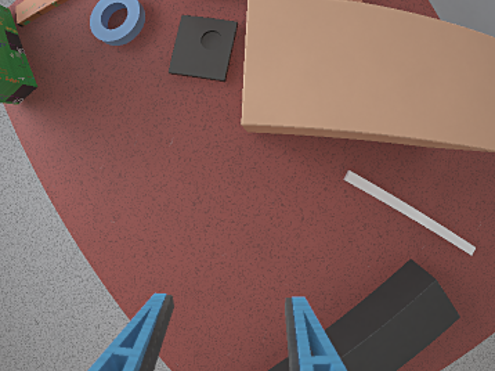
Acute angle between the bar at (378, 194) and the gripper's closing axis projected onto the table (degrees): 26°
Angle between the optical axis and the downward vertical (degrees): 8°
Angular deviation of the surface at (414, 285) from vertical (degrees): 0°
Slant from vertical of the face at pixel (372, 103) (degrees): 90°
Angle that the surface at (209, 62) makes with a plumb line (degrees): 90°
